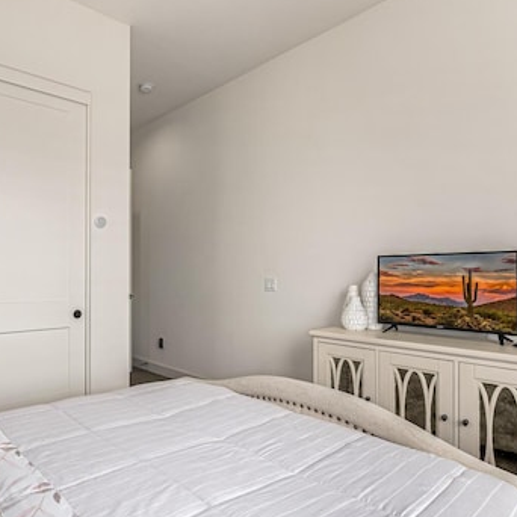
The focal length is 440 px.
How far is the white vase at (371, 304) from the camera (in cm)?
271.1
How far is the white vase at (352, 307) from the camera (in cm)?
268.9
